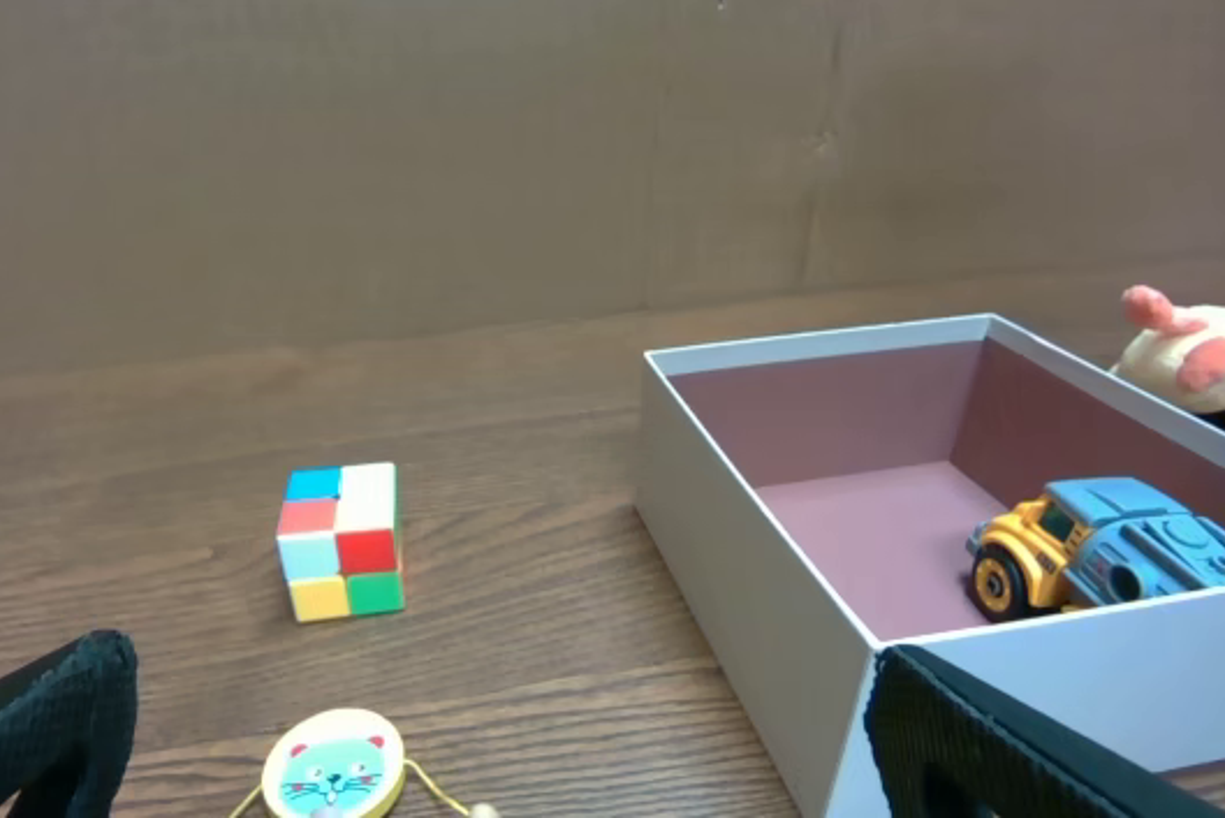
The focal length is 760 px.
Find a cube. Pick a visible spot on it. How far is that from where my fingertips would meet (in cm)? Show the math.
Where the fingertips would meet: at (499, 670), depth ≈ 9.5 cm
Cube: at (336, 515), depth ≈ 32.4 cm
Forward = object depth − fingertip depth = 32.4 − 9.5 = 22.9 cm
Right of the fingertips ≈ -7.2 cm
Down from the fingertips ≈ 1.4 cm
Distance = √(forward² + right² + down²) = √(22.9² + (-7.2)² + 1.4²) = 24.0 cm
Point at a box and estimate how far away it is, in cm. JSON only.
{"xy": [846, 439], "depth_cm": 41.0}
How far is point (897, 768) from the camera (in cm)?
8.9
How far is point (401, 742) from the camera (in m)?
0.272
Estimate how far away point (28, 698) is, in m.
0.075
